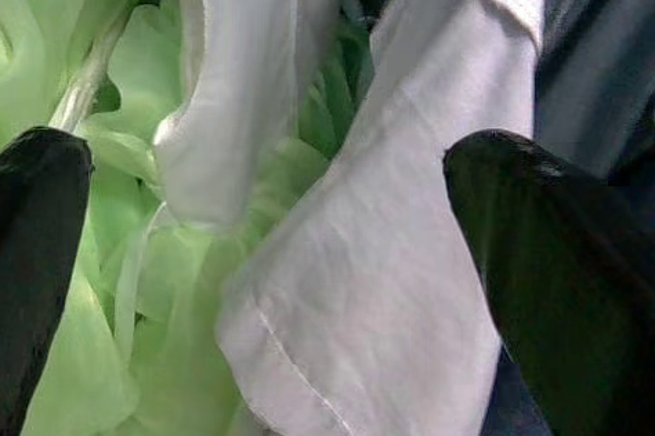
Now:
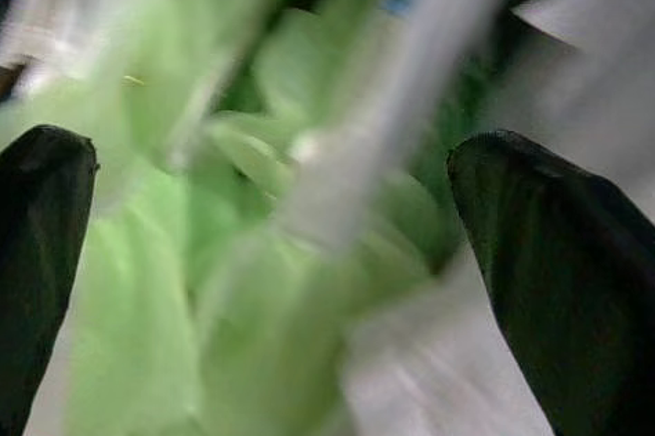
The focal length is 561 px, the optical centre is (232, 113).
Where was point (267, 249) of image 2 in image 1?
[164, 237]
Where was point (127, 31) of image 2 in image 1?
out of view
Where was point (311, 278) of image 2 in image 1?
[211, 255]
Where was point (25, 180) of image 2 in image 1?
on the gripper
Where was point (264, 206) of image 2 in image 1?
[157, 199]
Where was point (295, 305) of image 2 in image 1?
[201, 284]
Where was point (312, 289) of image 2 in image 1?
[214, 265]
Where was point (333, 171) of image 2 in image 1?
[200, 148]
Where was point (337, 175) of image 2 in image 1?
[205, 151]
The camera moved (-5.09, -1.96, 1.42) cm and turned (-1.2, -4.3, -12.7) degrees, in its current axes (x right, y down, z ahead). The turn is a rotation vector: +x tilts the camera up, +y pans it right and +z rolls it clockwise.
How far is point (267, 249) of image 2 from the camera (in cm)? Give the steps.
In image 1: (164, 237)
Lens distortion: small
Without the rotation = (164, 237) rotated by (1.2, 4.3, 12.7) degrees = (182, 211)
Shift in x = 182 - 267 = -85 px
Pixels from centre = 182 - 232 = -50 px
Depth = (focal length * move right - pixels from centre * move ahead) / shift = (561 * (-5.09) - (-50) * 1.42) / (-85) = (-2855.49 - (-71)) / (-85) = -2784.49 / (-85) = 32.8 cm
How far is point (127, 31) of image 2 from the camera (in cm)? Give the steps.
In image 1: out of view, so can't triangulate
Depth by eye ~ 22.9 cm
